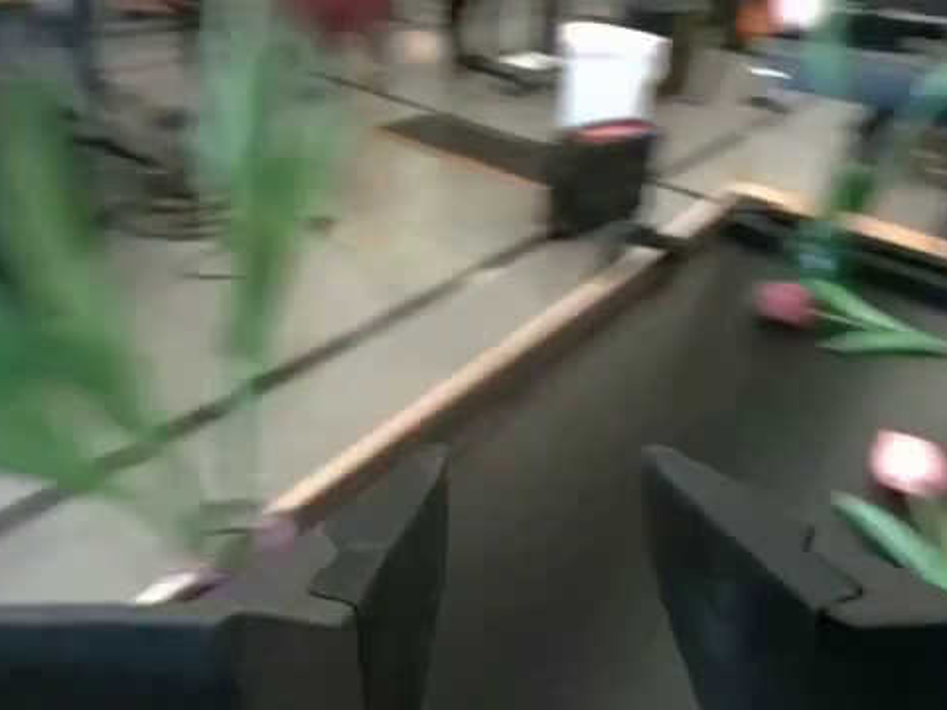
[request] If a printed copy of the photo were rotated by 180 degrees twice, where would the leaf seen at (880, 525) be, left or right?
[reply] right
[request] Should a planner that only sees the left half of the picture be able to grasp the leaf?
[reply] no
